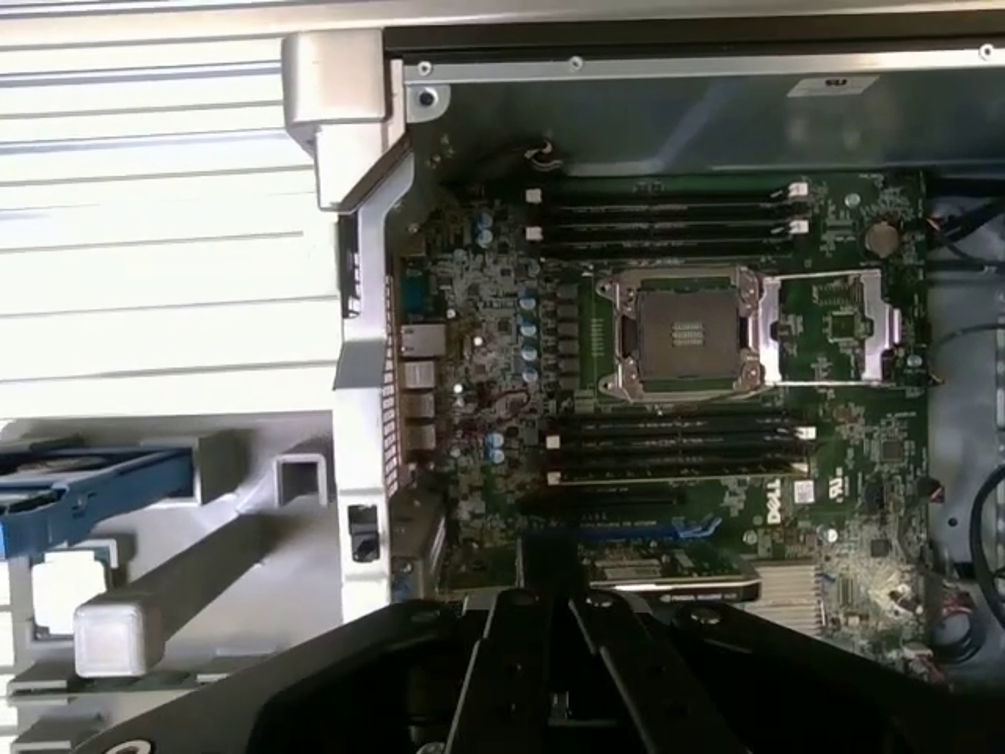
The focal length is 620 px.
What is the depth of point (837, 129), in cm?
29.3
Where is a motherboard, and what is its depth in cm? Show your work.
Position in the image: (668, 373)
Opposite edges: (659, 178), (664, 602)
Span in the image = √((664 − 659)² + (602 − 178)²) = 424 px
Actual span ≈ 22.8 cm
Depth = focal length × actual span / span in the image = 620 × 22.8 / 424 = 33.3 cm
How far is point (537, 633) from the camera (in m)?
0.104
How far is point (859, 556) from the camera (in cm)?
36.2
